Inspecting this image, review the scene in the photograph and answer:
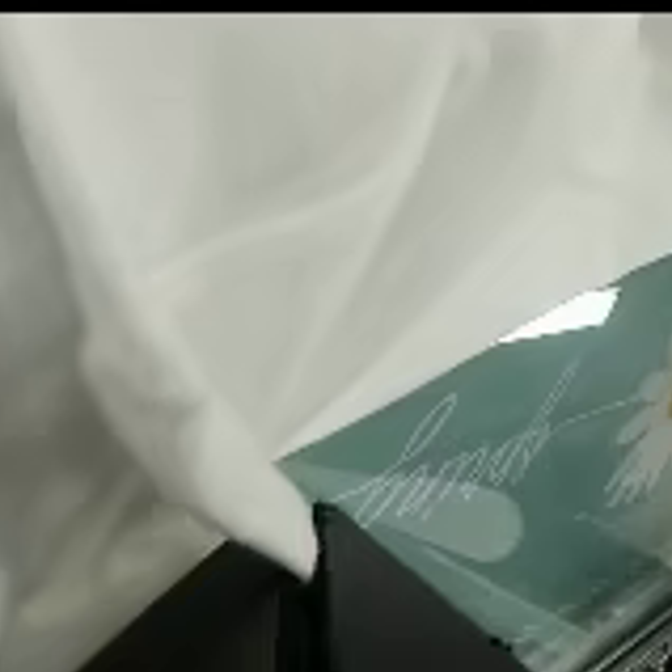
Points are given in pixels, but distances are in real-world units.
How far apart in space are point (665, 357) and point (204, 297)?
245mm

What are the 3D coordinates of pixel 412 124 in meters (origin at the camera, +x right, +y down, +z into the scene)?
(0.014, -0.039, 0.189)

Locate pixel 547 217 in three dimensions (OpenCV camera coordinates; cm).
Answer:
(4.9, -2.8, 24.0)

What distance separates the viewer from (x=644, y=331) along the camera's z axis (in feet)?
1.12

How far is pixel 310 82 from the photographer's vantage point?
0.552ft

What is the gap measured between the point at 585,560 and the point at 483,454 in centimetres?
15.7

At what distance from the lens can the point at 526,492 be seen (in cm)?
33.1

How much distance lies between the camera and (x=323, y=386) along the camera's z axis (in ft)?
0.67

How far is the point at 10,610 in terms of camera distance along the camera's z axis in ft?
0.56

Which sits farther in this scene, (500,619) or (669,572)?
(669,572)

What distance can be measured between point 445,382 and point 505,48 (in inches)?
3.28

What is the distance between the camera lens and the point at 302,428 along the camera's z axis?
205 millimetres

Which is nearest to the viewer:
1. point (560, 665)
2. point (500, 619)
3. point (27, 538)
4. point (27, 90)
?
point (27, 90)

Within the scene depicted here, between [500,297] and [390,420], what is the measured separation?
38mm

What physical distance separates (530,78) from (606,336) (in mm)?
124

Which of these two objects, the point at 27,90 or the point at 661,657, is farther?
the point at 661,657

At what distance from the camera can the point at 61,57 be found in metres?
0.13

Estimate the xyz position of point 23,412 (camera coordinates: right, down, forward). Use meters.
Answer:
(-0.047, 0.012, 0.153)

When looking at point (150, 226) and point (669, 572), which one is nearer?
point (150, 226)

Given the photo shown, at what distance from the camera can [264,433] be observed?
0.20m

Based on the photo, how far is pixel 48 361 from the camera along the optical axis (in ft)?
0.50

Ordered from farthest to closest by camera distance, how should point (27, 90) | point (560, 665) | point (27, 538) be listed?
point (560, 665), point (27, 538), point (27, 90)

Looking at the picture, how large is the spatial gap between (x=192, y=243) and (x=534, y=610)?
286 millimetres
